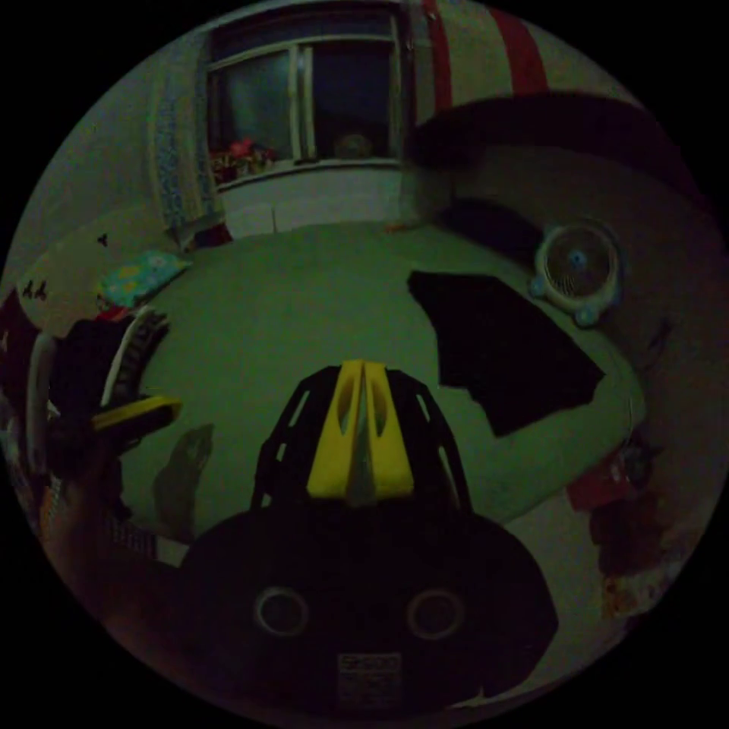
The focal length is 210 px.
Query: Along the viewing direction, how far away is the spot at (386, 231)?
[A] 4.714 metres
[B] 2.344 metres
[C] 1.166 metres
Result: [C]
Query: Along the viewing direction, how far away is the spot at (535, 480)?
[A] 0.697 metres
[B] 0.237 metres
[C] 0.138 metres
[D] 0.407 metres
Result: [B]
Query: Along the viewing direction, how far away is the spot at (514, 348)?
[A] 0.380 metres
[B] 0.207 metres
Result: [A]
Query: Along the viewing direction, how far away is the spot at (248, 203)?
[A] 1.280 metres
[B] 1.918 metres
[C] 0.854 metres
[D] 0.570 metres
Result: [A]
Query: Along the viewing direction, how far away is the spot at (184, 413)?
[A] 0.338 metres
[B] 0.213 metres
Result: [A]
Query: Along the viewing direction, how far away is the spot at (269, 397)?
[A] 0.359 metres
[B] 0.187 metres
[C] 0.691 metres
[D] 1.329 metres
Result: [A]
